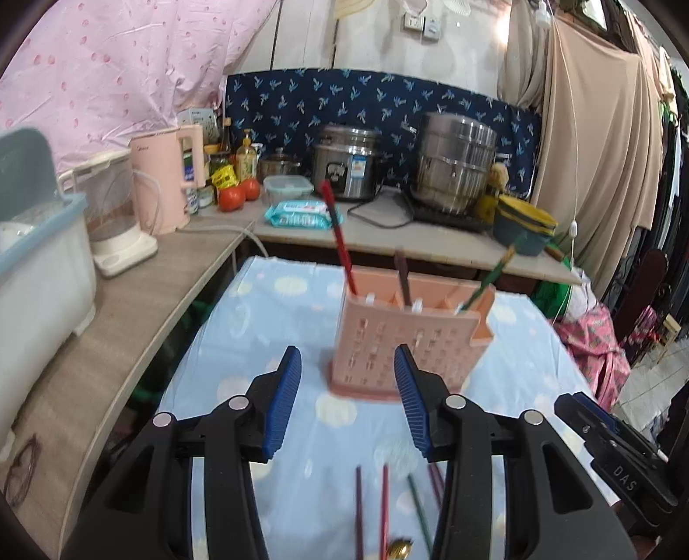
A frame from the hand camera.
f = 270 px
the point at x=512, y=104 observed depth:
89.2 centimeters.
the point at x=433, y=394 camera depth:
8.1 centimeters.
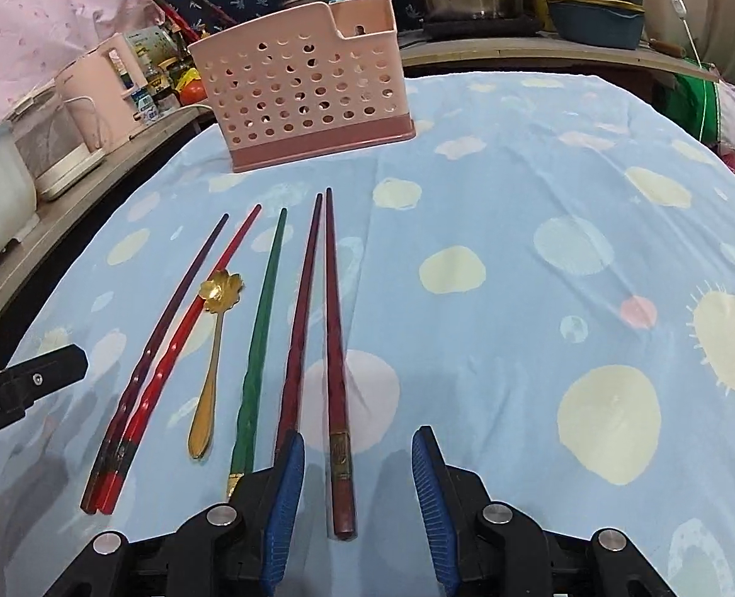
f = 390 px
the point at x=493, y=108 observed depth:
36.8 centimeters.
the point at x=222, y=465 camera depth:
14.1 centimeters.
